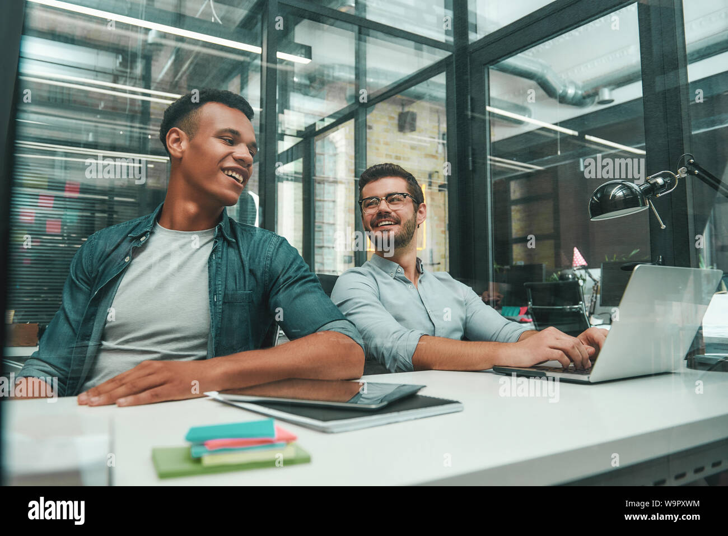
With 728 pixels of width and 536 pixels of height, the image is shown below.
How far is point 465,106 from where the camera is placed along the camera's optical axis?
9.41ft

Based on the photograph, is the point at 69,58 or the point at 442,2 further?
the point at 442,2

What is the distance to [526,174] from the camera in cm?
262

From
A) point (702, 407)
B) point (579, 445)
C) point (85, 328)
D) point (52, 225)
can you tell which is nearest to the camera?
point (579, 445)

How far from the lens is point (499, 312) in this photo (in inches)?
103

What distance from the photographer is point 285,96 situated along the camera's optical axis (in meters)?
2.36

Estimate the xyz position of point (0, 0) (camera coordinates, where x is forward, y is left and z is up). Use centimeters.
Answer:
(66, 49, 36)

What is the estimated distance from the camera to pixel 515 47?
8.62 feet

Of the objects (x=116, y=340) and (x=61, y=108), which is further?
(x=61, y=108)

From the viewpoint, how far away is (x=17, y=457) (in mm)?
491

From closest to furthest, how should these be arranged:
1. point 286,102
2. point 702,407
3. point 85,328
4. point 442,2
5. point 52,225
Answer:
point 702,407, point 85,328, point 52,225, point 286,102, point 442,2

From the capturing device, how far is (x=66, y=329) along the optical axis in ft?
4.57

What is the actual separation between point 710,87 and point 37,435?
2245mm

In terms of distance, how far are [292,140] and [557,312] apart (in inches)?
59.7

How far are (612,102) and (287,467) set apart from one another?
7.32 ft

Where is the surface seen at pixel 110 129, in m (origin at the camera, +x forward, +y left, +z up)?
(1.91, 0.99, 0.54)

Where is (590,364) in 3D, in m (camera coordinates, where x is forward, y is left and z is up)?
(1.25, -0.58, -0.24)

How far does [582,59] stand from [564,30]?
8.5 inches

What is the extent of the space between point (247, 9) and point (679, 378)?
2.28 meters

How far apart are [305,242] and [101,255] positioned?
1.01m

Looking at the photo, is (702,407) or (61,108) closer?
(702,407)

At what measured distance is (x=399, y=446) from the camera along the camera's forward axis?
59 centimetres

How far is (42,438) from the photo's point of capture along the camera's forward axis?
50 centimetres
